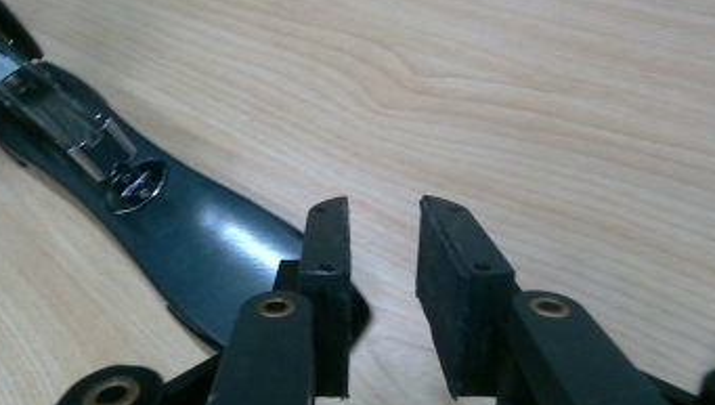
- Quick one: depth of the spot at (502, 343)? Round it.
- Roughly 7 centimetres.
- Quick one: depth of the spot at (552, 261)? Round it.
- Roughly 16 centimetres.
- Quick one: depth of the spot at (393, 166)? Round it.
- Roughly 19 centimetres.
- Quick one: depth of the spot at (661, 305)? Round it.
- Roughly 14 centimetres.
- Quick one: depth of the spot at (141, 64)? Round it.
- Roughly 26 centimetres.
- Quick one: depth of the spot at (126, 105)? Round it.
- Roughly 24 centimetres.
